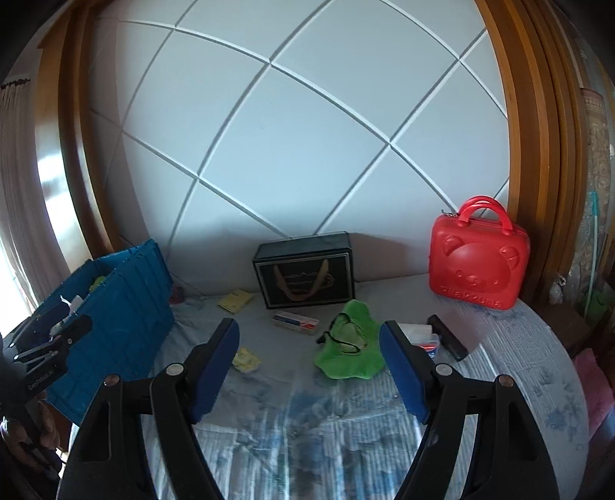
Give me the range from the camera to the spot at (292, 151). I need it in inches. Close to 25 in.
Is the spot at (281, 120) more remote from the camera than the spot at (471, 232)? yes
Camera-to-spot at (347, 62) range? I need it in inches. Its depth is about 19 in.
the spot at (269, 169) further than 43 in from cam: no
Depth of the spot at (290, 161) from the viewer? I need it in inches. Roughly 25 in from the viewpoint.
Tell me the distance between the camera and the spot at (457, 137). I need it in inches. 22 in.
